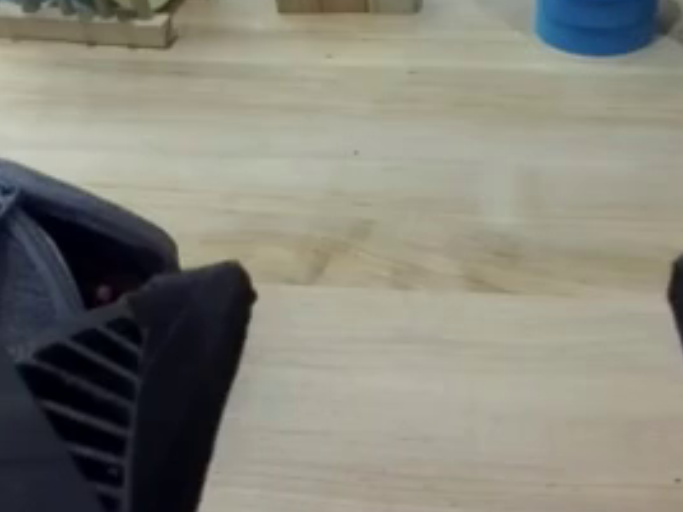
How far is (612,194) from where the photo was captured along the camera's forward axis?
17.21 inches

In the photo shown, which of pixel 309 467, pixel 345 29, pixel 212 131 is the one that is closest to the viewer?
pixel 309 467

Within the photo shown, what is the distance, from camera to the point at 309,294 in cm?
40.7

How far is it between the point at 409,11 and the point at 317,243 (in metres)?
0.220

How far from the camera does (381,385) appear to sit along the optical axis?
1.200ft

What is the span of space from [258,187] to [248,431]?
14.8cm

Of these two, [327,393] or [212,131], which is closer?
[327,393]

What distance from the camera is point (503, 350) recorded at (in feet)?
1.221

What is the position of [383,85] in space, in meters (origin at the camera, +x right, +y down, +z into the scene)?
(0.024, -0.097, 0.525)

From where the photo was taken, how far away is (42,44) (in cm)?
58.9

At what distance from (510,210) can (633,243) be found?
0.060 m

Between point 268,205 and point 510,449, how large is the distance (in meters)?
0.180

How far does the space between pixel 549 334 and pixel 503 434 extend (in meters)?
0.053

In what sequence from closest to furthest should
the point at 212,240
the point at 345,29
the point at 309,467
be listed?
1. the point at 309,467
2. the point at 212,240
3. the point at 345,29

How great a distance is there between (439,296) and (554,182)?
0.096m

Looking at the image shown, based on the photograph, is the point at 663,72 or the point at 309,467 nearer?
the point at 309,467

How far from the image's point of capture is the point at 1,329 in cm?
34.0

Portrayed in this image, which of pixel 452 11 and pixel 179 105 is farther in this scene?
pixel 452 11

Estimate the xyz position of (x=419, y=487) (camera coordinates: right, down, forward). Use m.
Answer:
(0.028, 0.082, 0.331)

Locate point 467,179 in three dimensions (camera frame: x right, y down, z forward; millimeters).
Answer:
(63, -38, 456)

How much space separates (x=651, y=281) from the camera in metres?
0.393

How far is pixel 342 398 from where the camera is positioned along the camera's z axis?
36.4 centimetres

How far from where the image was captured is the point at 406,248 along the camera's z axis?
423 millimetres
